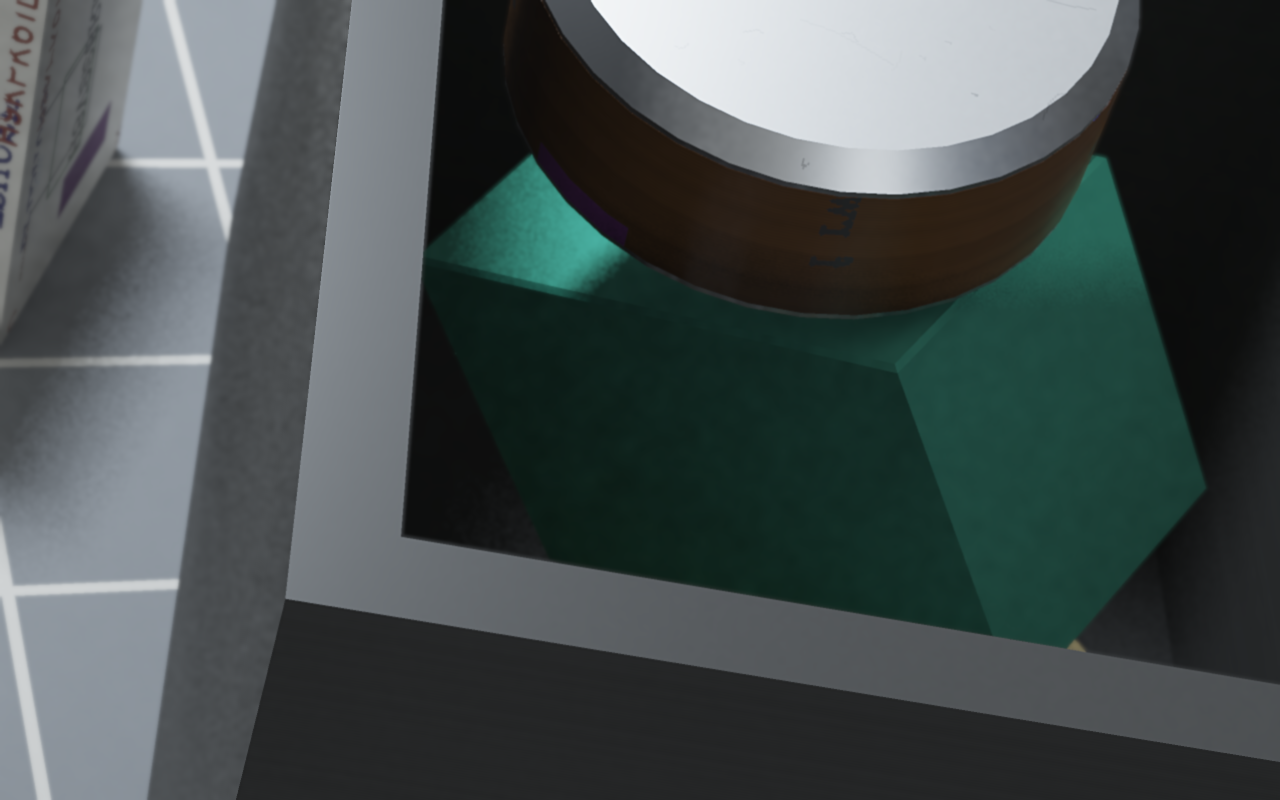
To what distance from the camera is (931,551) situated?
18.36 inches

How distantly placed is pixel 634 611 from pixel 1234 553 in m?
0.323

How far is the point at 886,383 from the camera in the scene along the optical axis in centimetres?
44.7

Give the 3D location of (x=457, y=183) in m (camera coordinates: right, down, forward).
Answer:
(-0.036, -0.042, 0.634)

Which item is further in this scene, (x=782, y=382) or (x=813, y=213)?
(x=782, y=382)

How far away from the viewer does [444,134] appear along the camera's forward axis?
0.626 meters

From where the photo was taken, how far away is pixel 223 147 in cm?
67.0

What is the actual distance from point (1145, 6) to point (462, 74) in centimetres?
12.9

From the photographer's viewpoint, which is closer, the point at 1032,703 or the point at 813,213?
the point at 1032,703

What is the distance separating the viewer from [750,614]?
11.90 inches

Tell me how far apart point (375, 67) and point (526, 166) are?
0.175 meters

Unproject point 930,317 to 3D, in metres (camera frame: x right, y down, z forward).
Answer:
(0.040, -0.011, 0.450)

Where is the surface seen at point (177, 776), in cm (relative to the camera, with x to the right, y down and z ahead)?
(-6.3, 5.2, 44.5)

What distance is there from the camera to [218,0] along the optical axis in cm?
70.4

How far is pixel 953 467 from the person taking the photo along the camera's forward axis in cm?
45.6

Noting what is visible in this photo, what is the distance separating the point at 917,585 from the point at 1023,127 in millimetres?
81

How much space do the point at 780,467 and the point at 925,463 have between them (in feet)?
0.105

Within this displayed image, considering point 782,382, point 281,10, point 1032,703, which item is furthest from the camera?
point 281,10

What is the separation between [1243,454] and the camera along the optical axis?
0.607 m

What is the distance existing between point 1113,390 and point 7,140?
212 millimetres

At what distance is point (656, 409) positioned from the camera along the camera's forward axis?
49.1 centimetres

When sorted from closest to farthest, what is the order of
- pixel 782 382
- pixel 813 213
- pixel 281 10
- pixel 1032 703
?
1. pixel 1032 703
2. pixel 813 213
3. pixel 782 382
4. pixel 281 10
